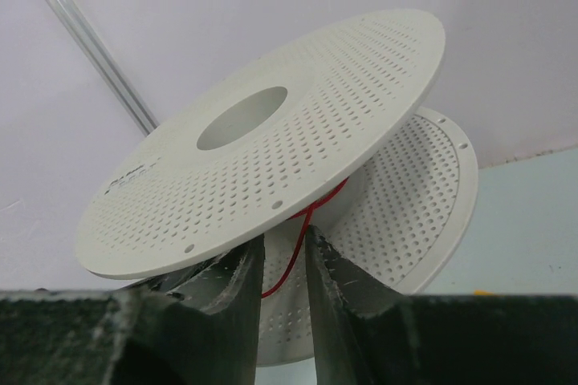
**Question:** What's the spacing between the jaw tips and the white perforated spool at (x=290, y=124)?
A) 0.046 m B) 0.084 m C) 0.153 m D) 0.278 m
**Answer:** A)

